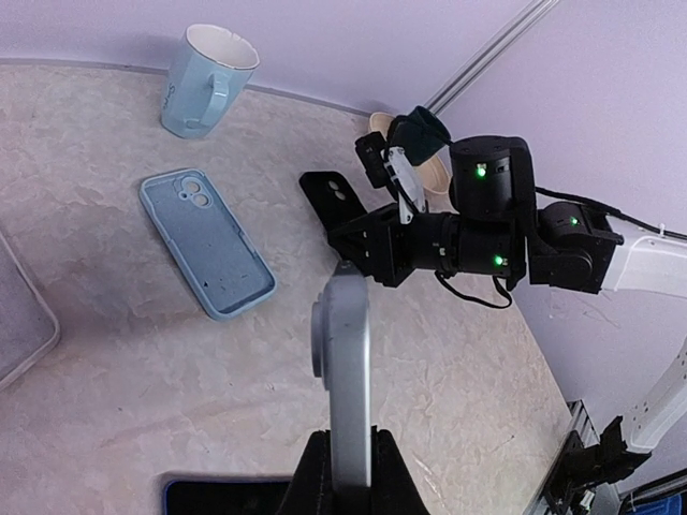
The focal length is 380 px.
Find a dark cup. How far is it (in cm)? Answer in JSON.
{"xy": [419, 133], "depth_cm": 63.4}
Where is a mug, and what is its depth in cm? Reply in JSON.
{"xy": [204, 56], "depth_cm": 29.5}
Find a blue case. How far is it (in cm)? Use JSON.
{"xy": [230, 278], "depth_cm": 32.6}
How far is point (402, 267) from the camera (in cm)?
35.8
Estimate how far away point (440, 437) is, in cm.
37.8
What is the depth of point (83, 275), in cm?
24.3
